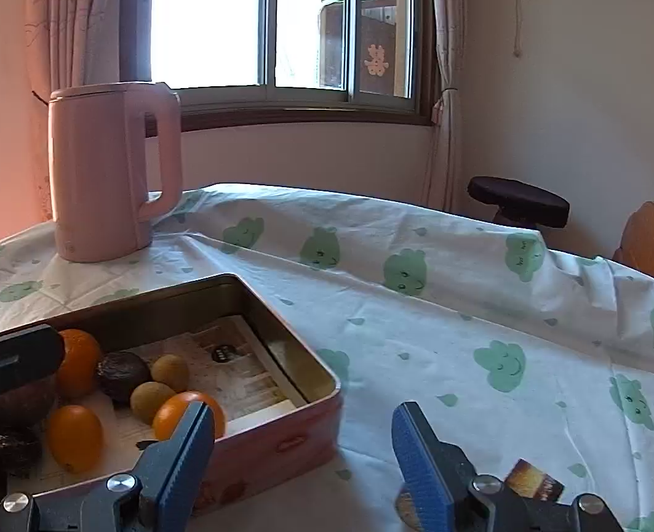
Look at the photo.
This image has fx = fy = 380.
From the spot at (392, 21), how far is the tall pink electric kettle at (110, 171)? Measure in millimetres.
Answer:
About 2139 mm apart.
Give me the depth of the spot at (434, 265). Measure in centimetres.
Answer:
It's roughly 35.5 cm from the lens.
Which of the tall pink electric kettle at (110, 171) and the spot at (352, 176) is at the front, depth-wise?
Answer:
The tall pink electric kettle at (110, 171), I think.
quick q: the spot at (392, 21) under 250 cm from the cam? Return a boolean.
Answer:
True
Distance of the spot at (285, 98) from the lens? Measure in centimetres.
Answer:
148.4 cm or so.
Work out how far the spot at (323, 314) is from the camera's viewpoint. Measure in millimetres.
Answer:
It's 313 mm away.
